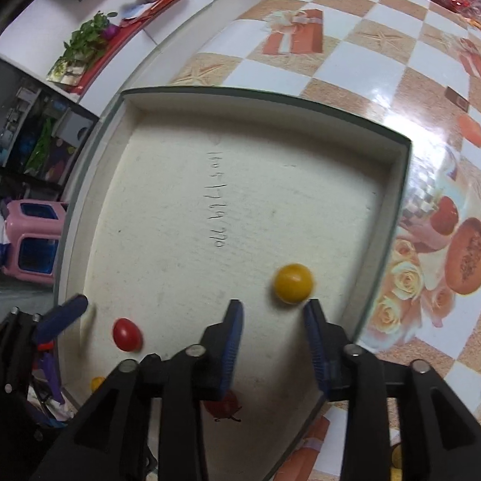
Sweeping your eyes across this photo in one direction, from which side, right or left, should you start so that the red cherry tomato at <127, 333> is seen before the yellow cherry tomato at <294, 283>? Left.
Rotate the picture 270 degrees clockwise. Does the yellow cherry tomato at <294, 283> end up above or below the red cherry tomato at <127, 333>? Above.
